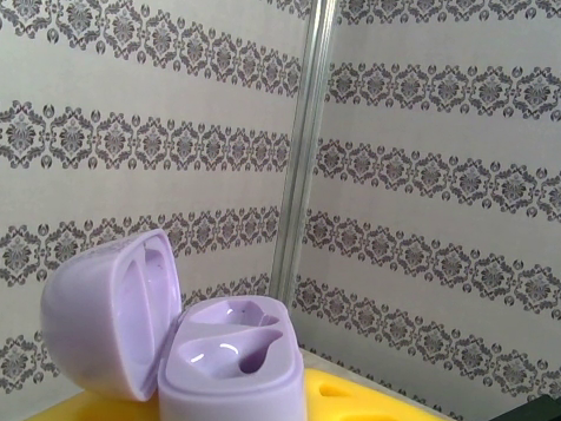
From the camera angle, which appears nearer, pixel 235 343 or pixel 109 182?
pixel 235 343

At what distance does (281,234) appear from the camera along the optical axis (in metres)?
0.91

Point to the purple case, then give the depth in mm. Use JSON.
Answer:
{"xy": [228, 387], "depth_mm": 57}

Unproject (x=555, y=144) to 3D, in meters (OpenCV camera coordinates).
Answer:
(0.373, -0.090, 0.665)

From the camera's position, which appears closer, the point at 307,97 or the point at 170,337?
the point at 170,337

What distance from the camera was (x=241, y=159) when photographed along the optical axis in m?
0.77

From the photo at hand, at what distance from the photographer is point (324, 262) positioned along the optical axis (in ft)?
2.90

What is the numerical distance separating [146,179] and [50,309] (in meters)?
0.58

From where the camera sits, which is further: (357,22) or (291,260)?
(291,260)

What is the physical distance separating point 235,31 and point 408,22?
11.16 inches

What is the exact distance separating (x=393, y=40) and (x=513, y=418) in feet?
2.31

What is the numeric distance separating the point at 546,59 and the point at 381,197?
30.2 cm

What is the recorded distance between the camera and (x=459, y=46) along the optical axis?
2.390 feet

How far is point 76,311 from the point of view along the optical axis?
0.06 metres

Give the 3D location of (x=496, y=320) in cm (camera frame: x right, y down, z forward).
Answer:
(32.2, 16.5, 71.9)

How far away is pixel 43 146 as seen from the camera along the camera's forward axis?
0.49 m

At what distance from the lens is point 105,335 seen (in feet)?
0.19

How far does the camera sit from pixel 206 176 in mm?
716
